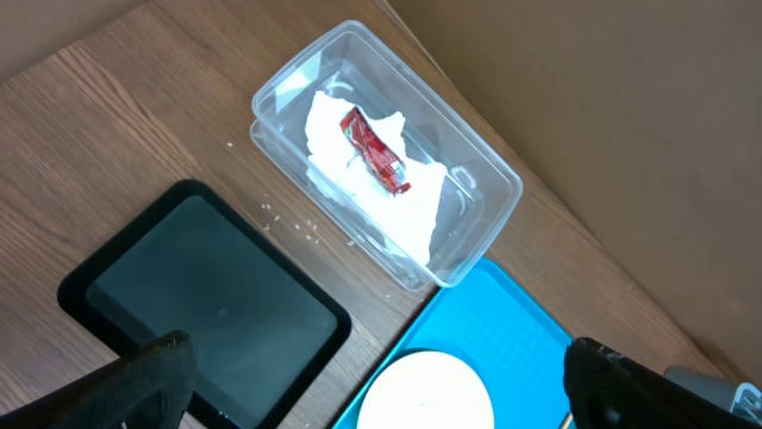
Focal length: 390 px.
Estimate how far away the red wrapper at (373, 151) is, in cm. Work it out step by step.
Real size ≈ 13.4 cm
Opposite edges: (345, 117), (406, 190)
Size in the image = √((406 − 345)² + (190 − 117)²) = 95 px
Depth = focal length × real size ÷ size in the image = 390 × 13.4 ÷ 95 = 55.0 cm
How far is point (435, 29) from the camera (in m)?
0.595
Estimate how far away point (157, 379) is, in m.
0.080
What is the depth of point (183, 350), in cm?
9.0
